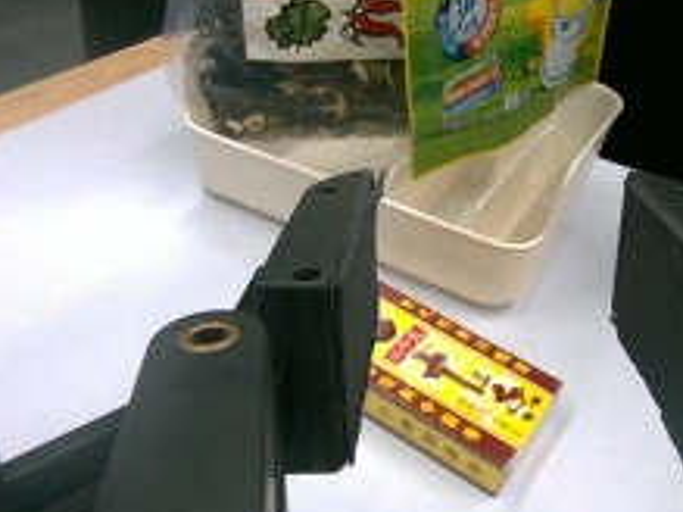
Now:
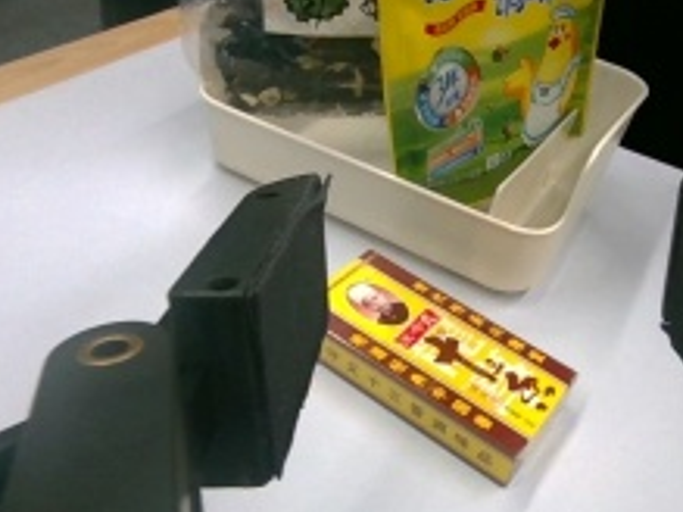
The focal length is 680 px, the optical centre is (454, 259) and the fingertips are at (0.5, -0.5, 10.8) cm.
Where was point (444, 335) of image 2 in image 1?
[431, 350]
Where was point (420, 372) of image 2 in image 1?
[409, 388]
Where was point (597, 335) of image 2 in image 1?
[579, 344]
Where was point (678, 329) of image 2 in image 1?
[623, 322]
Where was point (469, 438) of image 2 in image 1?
[458, 450]
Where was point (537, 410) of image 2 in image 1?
[524, 420]
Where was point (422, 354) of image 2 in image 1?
[410, 369]
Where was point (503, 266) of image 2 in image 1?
[488, 280]
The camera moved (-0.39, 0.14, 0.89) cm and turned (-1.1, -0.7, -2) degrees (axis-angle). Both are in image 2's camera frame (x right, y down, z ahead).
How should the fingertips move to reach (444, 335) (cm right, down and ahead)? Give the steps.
Match in image 1: (431, 350)
Lens distortion: small
With the camera's turn undone = (431, 350) rotated by (1.1, 0.7, 2) degrees = (436, 336)
Shift in x = 436 - 444 = -8 px, too small to triangulate
Estimated depth ≈ 30.9 cm
Right of the camera = (x - centre x) * depth / focal length = (444 - 454) * 30.9 / 680 = -0.5 cm
Down from the camera = (y - centre y) * depth / focal length = (335 - 259) * 30.9 / 680 = 3.5 cm
Offset = (right, down, depth) - fingertips = (-0.5, 3.5, 30.9) - (0.5, -0.5, 10.8) = (-1.0, 4.0, 20.1) cm
If I closed now, would that point be between the fingertips? no
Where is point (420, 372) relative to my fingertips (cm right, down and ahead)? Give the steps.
Match in image 1: (409, 388)
Lens distortion: small
With the camera's turn undone = (409, 388) rotated by (1.1, 0.7, 2) degrees = (413, 373)
Shift in x = 413 - 420 = -7 px, too small to triangulate
Estimated depth ≈ 28.9 cm
Right of the camera = (x - centre x) * depth / focal length = (420 - 454) * 28.9 / 680 = -1.4 cm
Down from the camera = (y - centre y) * depth / focal length = (372 - 259) * 28.9 / 680 = 4.8 cm
Offset = (right, down, depth) - fingertips = (-1.4, 4.8, 28.9) - (0.5, -0.5, 10.8) = (-1.9, 5.3, 18.1) cm
If I closed now, would that point be between the fingertips? no
